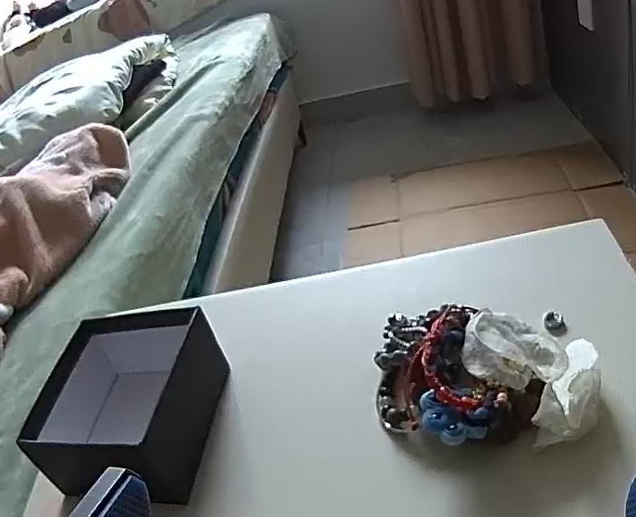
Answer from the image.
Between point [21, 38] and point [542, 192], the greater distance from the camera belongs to point [21, 38].
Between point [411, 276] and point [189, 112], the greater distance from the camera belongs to point [189, 112].
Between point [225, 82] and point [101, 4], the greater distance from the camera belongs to point [101, 4].
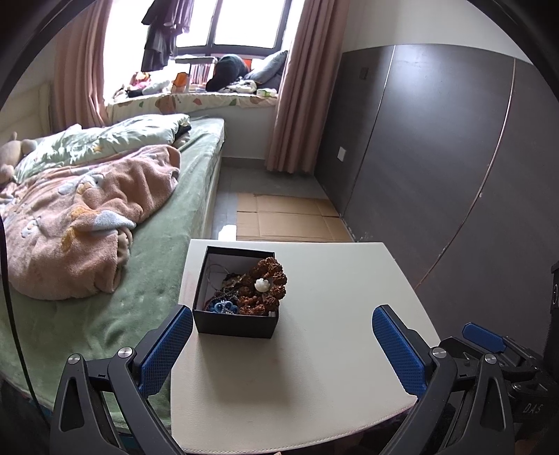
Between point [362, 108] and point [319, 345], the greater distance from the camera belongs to point [362, 108].
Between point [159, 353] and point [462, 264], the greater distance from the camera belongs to point [462, 264].
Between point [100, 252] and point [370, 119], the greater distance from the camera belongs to point [370, 119].
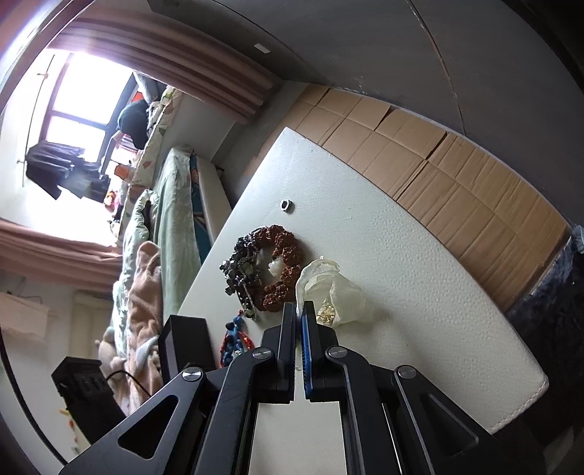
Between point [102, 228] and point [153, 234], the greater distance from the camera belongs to point [102, 228].
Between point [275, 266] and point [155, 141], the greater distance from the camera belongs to point [155, 141].
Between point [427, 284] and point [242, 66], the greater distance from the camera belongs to point [242, 66].
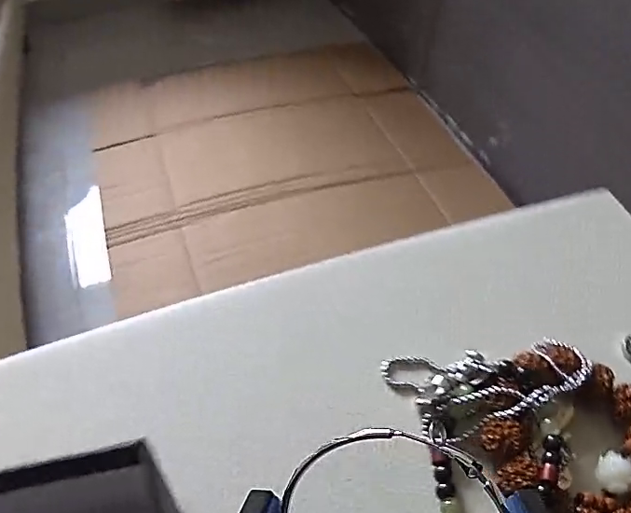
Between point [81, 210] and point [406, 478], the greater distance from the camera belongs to point [81, 210].
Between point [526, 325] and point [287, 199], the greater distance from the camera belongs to point [287, 199].
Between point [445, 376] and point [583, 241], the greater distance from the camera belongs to point [583, 241].
